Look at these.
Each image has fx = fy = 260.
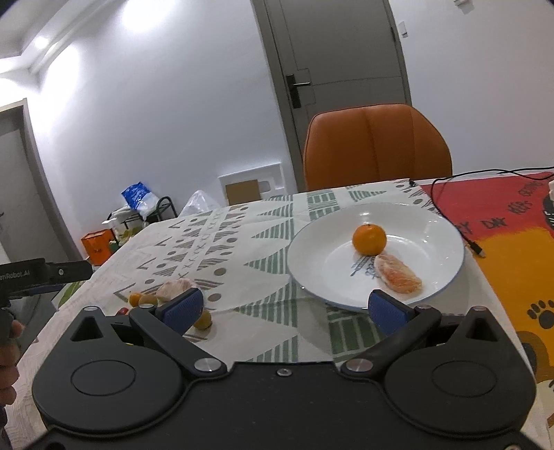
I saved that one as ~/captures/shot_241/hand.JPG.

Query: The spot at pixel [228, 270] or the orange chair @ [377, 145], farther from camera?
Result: The orange chair @ [377, 145]
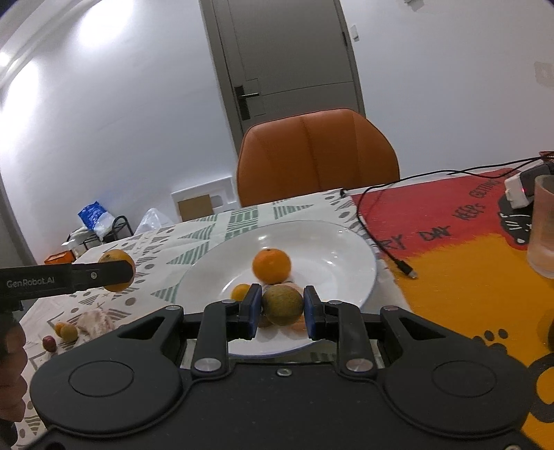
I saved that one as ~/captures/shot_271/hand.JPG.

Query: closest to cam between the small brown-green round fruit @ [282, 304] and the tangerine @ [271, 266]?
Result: The small brown-green round fruit
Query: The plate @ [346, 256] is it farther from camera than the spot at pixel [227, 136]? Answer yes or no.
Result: No
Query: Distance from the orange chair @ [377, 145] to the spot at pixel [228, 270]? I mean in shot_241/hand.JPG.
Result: 638 millimeters
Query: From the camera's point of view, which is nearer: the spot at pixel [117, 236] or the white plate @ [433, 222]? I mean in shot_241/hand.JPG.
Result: The white plate @ [433, 222]
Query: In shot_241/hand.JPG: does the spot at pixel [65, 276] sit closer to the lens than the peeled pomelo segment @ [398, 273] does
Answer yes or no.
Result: Yes
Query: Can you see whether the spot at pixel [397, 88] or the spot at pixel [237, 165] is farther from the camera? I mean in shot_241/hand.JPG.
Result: The spot at pixel [237, 165]
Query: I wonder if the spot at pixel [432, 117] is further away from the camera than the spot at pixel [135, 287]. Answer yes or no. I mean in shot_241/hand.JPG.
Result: Yes
